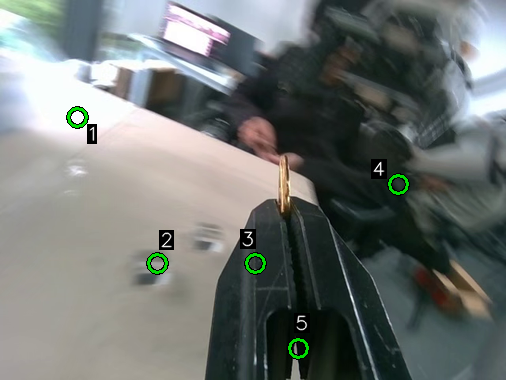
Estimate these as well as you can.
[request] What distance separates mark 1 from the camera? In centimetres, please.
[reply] 48.5
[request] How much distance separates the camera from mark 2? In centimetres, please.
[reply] 29.7
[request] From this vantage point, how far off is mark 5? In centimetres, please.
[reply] 6.2
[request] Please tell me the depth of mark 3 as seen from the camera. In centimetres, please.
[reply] 6.3
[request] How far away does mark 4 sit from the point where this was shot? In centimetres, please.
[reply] 83.8
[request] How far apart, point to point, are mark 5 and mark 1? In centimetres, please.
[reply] 53.2
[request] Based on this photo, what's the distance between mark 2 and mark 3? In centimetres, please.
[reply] 25.7
